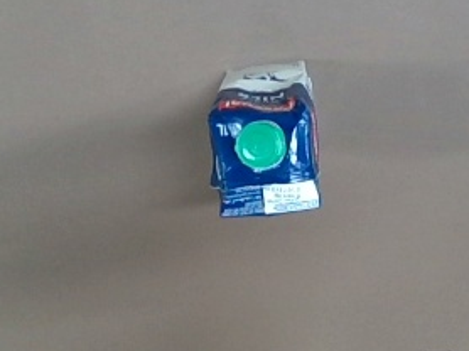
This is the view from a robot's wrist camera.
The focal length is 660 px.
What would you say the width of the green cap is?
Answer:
33 mm.
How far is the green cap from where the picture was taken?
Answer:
430 mm.
